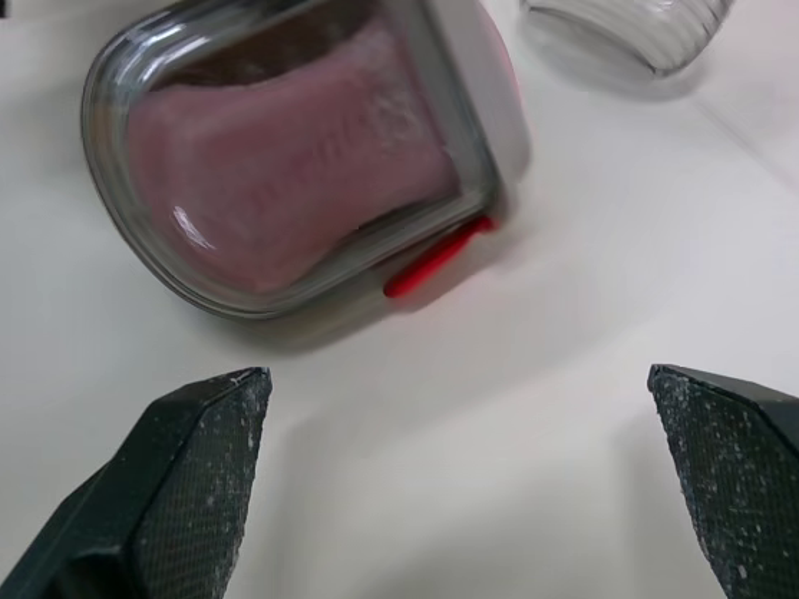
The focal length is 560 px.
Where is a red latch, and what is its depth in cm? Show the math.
Position in the image: (439, 258)
Endpoints: (388, 296), (489, 217)
Size in pixels = sqrt((489 - 388)^2 + (296 - 217)^2) = 128 px
Actual size: about 3.2 cm
Distance from the camera = focal length * actual size / size in pixels = 560 * 3.2 / 128 = 14.0 cm
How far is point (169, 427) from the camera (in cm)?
7.0
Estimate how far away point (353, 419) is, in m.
0.123
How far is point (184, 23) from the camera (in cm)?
10.6
